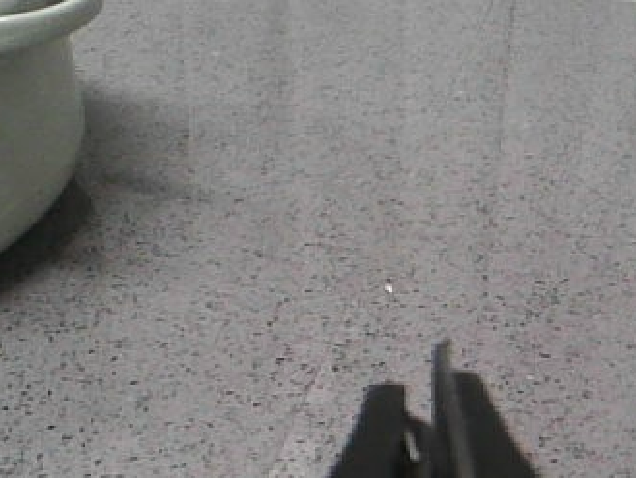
Find out if the surface at x=72, y=320 is farther than 60 cm from the camera
Answer:
No
Find out if the surface at x=74, y=157 is farther than 90 cm from the camera
Answer:
No
Find out if the surface at x=300, y=275 is farther than 70 cm from the camera
Answer:
No
